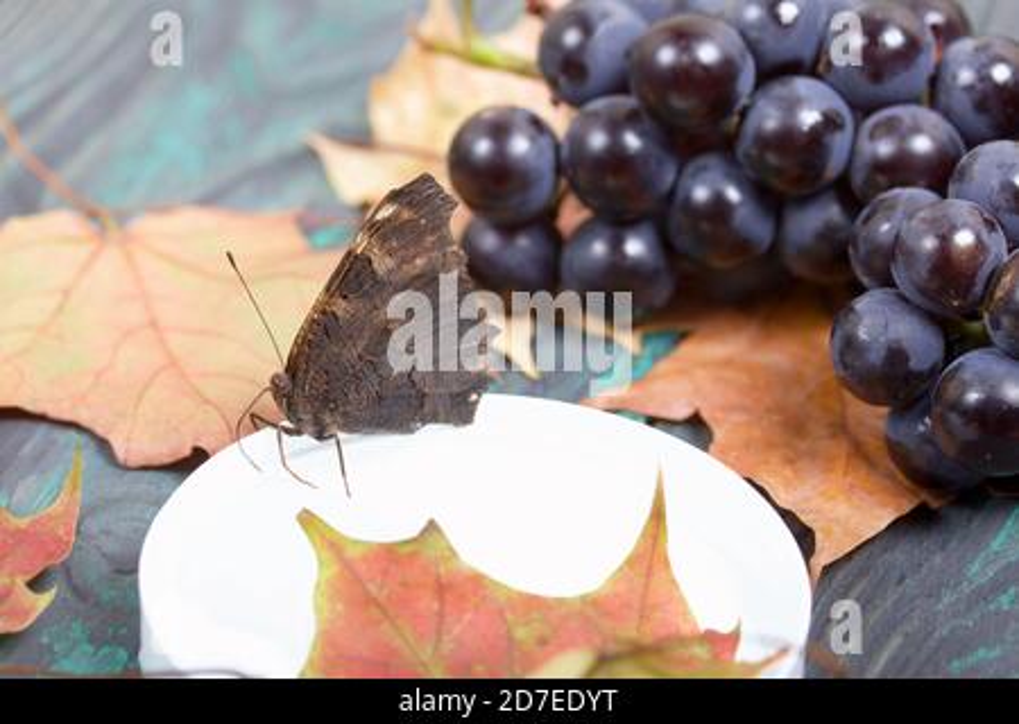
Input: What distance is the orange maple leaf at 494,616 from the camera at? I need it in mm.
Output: 264 mm
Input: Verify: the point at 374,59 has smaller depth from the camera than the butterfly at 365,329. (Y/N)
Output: N
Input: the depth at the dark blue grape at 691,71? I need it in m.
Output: 0.309 m
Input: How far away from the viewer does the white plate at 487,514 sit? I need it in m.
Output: 0.291 m
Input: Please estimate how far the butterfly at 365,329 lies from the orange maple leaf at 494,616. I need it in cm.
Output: 4.6 cm
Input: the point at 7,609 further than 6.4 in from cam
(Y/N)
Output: Y
